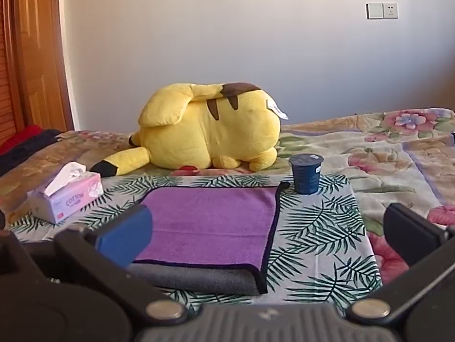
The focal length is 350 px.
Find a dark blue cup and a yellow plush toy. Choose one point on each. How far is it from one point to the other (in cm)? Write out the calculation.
Dark blue cup: at (306, 165), depth ~ 65.3 cm
Yellow plush toy: at (229, 124), depth ~ 86.6 cm
Difference across the image ~ 18.4 cm
Depth difference = 86.6 - 65.3 = 21.3 cm
Distance = sqrt(difference across the image**2 + depth difference**2) = sqrt(18.4**2 + 21.3**2) = 28.1 cm
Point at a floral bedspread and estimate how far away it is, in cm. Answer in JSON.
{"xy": [403, 156], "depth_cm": 84.8}
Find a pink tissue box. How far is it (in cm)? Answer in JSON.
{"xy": [84, 189], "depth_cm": 64.0}
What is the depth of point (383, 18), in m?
1.701
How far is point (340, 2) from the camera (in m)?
1.708
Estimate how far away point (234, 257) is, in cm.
46.5
